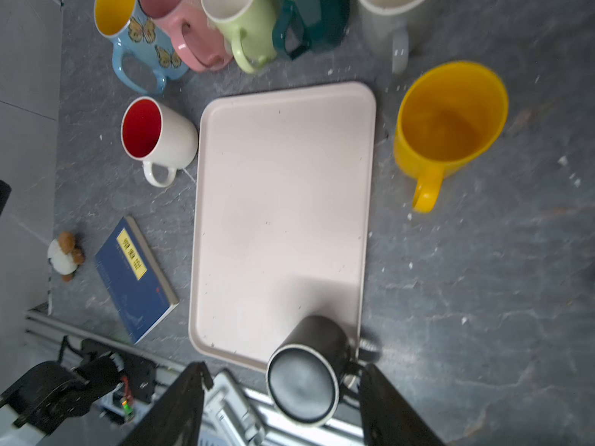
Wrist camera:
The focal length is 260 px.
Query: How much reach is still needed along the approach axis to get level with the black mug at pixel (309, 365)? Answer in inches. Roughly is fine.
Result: 4in.
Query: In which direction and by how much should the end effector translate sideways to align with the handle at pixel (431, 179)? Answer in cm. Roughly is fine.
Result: 14cm to the right.
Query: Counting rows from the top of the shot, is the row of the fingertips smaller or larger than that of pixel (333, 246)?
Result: Larger.
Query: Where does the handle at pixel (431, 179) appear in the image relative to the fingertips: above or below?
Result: Above.
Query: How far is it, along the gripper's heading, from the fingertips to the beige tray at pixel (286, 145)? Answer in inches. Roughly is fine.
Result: 13in.
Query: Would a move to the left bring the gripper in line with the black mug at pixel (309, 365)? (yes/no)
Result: No.
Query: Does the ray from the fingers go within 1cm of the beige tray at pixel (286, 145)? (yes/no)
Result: No.
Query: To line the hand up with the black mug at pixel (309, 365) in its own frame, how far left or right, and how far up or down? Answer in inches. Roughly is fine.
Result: 1in to the right / 6in down.
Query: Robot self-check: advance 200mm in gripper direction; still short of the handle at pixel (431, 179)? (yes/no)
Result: No.
